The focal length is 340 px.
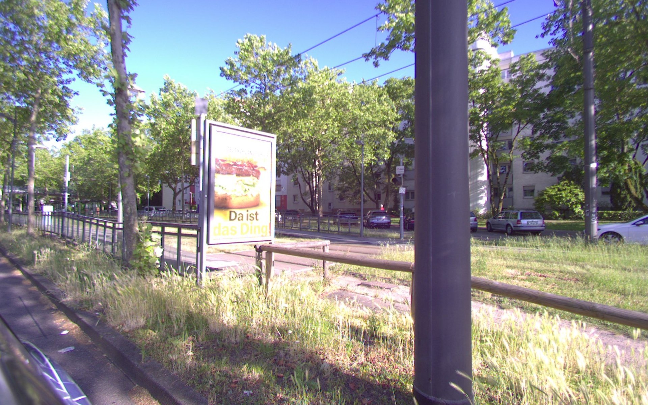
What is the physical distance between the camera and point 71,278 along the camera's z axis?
21.7 feet

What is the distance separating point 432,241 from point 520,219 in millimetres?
8236

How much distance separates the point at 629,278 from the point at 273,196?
6468 millimetres

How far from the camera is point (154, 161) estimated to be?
42.0 metres

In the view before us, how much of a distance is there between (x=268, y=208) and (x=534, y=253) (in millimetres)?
8151

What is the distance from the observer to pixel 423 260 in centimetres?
865

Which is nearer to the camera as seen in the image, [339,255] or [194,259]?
[194,259]

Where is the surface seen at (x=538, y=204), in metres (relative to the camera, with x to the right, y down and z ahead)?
(21.71, 0.33, 33.35)

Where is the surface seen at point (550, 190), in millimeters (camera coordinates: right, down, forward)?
(22443, -1010, 32637)

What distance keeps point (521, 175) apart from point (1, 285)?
142ft

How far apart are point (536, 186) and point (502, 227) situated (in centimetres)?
2131

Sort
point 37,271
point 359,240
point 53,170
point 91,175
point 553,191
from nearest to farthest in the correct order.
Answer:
point 37,271 < point 359,240 < point 553,191 < point 91,175 < point 53,170

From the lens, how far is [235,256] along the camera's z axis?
9.78m

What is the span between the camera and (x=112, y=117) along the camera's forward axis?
530 cm

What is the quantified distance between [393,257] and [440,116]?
7628 mm

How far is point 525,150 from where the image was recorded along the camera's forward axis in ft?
105

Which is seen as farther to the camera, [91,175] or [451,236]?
[91,175]

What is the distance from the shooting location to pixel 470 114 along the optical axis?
194 cm

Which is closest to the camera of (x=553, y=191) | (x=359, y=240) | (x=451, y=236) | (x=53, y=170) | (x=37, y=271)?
(x=37, y=271)

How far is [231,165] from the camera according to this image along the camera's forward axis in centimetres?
558

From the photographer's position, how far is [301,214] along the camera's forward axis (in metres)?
19.3

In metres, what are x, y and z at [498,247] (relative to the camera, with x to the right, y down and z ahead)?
(5.60, 1.39, 10.47)

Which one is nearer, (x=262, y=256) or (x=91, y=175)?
(x=262, y=256)
